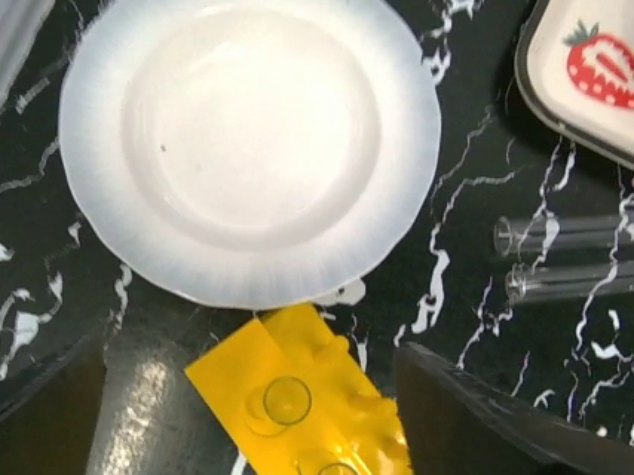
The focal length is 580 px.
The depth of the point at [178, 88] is 35 centimeters.
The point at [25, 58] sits 35 centimeters from the camera.
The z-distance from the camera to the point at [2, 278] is 32 centimeters.
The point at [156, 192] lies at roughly 32 centimeters from the camera.
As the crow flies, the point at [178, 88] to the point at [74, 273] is 13 centimeters.
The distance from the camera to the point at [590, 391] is 35 centimeters.
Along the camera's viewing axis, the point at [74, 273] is 33 centimeters out.
